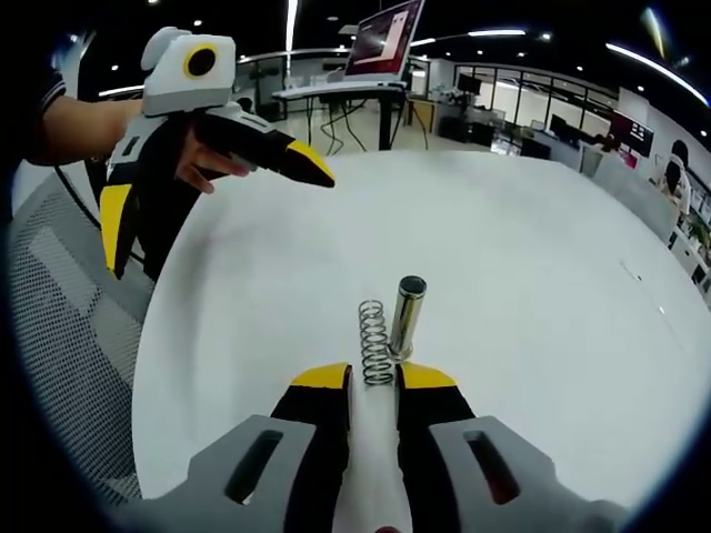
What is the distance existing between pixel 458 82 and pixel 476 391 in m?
5.048

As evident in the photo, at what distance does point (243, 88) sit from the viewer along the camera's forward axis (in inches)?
145.40

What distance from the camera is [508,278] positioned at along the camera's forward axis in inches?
7.02

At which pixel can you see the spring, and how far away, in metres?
[377, 334], 0.140 metres

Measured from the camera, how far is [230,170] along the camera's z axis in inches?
7.48

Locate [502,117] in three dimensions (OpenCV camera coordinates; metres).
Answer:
(3.161, -3.368, 3.976)

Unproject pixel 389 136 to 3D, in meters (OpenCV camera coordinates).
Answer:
(0.075, -0.400, 0.663)

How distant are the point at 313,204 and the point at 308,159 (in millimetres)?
111

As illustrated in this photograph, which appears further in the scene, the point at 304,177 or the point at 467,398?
the point at 304,177

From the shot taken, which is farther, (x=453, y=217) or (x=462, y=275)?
(x=453, y=217)

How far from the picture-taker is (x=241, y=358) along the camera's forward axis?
0.406ft

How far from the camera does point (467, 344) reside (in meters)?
0.134

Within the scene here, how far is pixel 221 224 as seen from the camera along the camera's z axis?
241mm

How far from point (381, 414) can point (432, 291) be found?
97mm

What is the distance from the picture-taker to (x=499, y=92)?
12.645ft

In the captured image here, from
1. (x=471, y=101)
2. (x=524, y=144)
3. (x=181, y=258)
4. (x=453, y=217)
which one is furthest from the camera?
(x=471, y=101)

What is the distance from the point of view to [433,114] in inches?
160.04

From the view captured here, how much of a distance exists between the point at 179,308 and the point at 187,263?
61 millimetres

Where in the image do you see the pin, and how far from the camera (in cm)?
(408, 317), 10.1 cm
